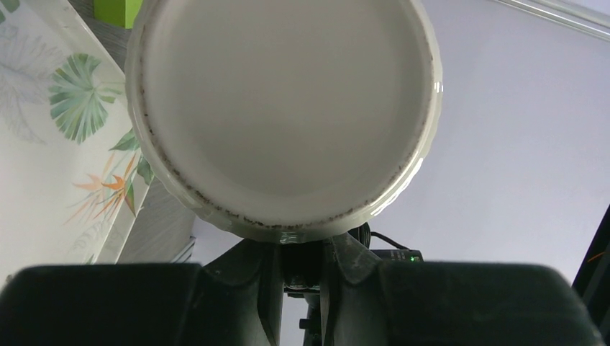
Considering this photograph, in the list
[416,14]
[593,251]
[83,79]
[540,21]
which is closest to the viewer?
[416,14]

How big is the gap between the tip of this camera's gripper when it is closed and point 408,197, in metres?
0.615

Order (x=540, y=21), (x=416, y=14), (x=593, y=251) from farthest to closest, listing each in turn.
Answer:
1. (x=593, y=251)
2. (x=540, y=21)
3. (x=416, y=14)

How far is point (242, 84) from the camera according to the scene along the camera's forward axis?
0.079 meters

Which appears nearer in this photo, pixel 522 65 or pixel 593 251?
pixel 522 65

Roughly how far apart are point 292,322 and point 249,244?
0.740 m

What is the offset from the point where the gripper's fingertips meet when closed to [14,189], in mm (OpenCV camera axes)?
(-185, -8, 49)

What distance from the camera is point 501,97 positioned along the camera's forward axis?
0.682 metres

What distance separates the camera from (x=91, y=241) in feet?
1.005

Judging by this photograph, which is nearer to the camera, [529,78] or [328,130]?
[328,130]

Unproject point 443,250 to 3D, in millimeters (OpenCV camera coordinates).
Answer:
(330, 179, 737)

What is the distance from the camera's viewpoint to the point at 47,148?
0.703ft

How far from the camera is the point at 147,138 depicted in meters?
0.075

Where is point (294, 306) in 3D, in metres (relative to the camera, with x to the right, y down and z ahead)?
(-0.024, 0.316, 0.746)

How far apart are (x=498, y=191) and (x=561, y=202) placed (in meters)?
0.157

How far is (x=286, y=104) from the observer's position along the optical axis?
0.258ft

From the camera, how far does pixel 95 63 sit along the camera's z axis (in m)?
0.230

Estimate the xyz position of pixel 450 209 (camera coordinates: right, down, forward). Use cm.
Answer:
(34.0, 8.0, 72.1)

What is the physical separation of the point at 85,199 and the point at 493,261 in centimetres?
82.3

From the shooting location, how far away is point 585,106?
68.6cm

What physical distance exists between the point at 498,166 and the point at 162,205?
0.704 metres

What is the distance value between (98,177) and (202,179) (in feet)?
0.872

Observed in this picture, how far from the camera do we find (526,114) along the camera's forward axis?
68.8 centimetres

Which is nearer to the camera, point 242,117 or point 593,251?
point 242,117

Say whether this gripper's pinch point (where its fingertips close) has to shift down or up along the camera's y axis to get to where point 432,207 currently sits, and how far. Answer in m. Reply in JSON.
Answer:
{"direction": "down", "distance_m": 0.059}

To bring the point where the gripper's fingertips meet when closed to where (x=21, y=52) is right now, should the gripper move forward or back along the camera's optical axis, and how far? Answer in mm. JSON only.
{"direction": "forward", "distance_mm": 26}

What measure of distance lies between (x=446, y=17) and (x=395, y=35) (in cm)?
70.5
